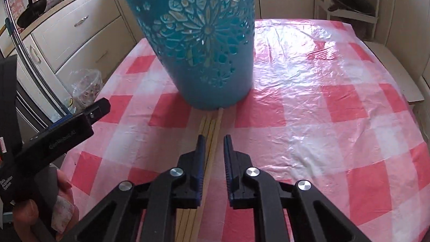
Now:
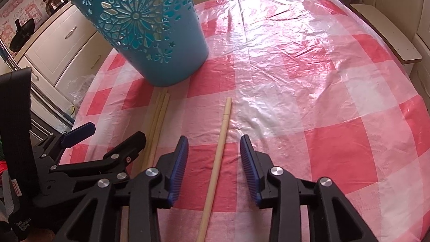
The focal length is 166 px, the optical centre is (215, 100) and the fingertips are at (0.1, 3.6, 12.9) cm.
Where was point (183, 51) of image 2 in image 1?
[238, 78]
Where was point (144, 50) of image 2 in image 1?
[201, 70]
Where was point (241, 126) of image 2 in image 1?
[295, 164]
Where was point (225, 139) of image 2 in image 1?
[280, 176]
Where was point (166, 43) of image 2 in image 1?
[228, 67]
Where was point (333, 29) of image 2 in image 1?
[364, 75]
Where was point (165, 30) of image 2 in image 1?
[232, 53]
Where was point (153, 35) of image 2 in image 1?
[218, 56]
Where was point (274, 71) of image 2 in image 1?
[319, 113]
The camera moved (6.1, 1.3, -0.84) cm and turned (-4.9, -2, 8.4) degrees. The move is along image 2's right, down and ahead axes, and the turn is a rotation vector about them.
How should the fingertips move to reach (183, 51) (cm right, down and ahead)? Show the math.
In image 1: (238, 78)
Lens distortion: small
With the camera's turn undone = (238, 78) rotated by (4.9, 2, -8.4) degrees = (240, 60)
Parallax in x = 240 − 183 = 57 px
Pixels from centre = 240 − 215 = 25 px
Depth = (focal length × move right − pixels from centre × move ahead) ÷ parallax = (166 × 6.1 − 25 × (-0.84)) ÷ 57 = (1012.6 − (-21)) ÷ 57 = 1033.6 ÷ 57 = 18.1 cm
Right of the camera ≈ -3.6 cm
Down from the camera ≈ -5.5 cm
Offset = (right, down, depth) − fingertips = (-3.6, -5.5, 18.1) − (0.1, 3.6, 12.9) = (-3.7, -9.1, 5.2) cm
Is that point where the fingertips would close? no
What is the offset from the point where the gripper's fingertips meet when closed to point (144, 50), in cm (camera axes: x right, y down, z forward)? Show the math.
In image 1: (201, 70)
Lens distortion: too large to triangulate
Estimated depth ≈ 15.7 cm
Right of the camera ≈ -7.3 cm
Down from the camera ≈ -5.1 cm
Offset = (right, down, depth) − fingertips = (-7.3, -5.1, 15.7) − (0.1, 3.6, 12.9) = (-7.4, -8.7, 2.8) cm
Is that point where the fingertips would close? no
